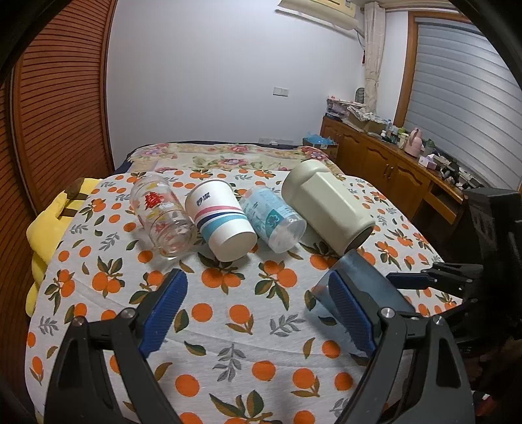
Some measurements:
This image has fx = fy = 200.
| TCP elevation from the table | 8.3cm |
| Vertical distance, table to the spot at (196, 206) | 4.9cm |
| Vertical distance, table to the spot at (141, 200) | 5.3cm |
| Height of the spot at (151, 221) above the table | 4.5cm |
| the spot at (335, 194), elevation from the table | 7.4cm |
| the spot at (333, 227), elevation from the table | 4.5cm |
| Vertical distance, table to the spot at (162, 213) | 5.3cm |
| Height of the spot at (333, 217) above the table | 5.6cm |
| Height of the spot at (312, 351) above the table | 0.0cm |
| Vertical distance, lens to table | 18.9cm |
